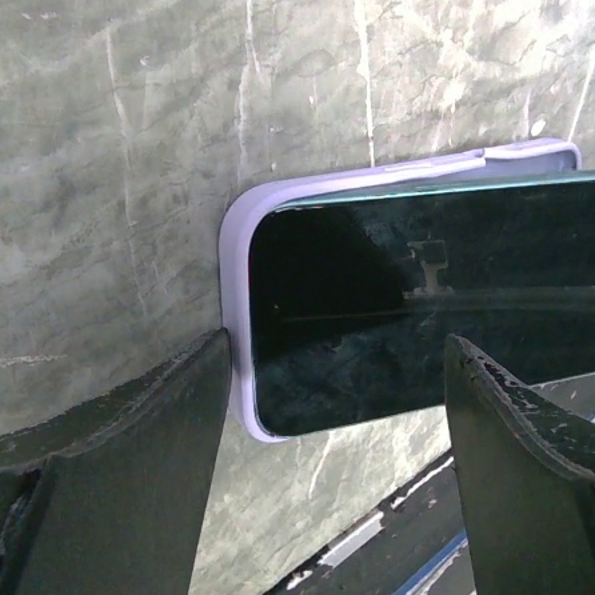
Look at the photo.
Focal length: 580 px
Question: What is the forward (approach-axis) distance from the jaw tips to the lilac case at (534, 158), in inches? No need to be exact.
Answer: 4 inches.

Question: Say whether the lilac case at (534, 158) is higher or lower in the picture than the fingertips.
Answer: Higher.

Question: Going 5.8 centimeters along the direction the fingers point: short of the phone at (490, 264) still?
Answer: No.

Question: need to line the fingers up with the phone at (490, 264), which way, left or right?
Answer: Right.

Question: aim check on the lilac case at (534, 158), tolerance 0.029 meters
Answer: No.

